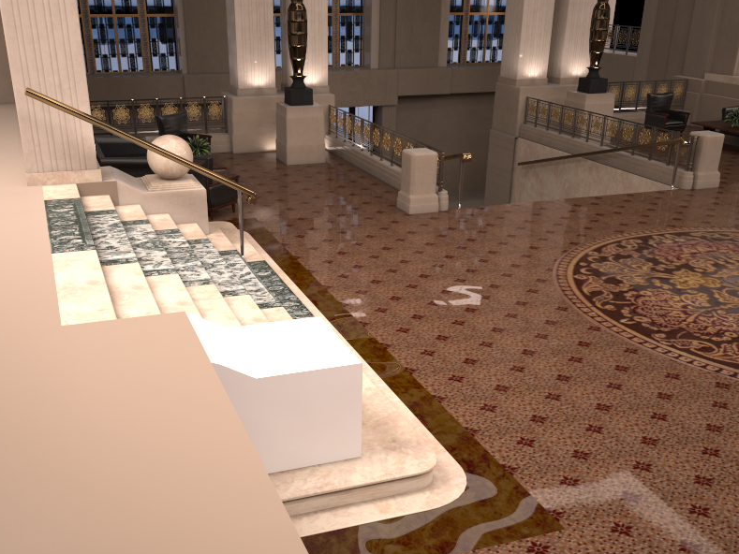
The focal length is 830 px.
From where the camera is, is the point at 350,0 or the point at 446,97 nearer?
the point at 350,0

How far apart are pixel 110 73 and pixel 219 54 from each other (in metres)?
2.78

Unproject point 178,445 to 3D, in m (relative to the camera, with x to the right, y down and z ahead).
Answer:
(-0.88, 0.77, 3.72)

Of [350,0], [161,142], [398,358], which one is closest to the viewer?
[398,358]

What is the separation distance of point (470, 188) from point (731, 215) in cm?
1449

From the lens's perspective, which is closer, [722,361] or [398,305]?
[722,361]

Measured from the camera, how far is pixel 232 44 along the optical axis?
50.9ft

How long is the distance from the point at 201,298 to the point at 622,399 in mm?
3410

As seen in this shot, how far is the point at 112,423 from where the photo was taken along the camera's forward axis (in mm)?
3904

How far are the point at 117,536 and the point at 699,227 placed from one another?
32.2 feet

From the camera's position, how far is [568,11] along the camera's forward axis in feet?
57.4

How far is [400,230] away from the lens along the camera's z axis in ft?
35.4

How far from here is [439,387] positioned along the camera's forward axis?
256 inches

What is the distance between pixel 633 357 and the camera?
7118mm

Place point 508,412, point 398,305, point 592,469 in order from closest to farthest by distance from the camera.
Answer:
point 592,469 → point 508,412 → point 398,305

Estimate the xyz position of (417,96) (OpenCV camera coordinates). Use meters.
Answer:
(1.35, -5.09, 24.44)

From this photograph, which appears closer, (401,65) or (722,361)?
(722,361)

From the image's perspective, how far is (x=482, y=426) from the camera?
5.92m

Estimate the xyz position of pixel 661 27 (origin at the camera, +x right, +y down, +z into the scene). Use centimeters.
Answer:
(689, -583, 2059)

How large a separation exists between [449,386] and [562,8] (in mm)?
13178

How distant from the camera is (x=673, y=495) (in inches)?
201

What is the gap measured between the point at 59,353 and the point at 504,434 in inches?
120

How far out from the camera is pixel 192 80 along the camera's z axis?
21376 millimetres
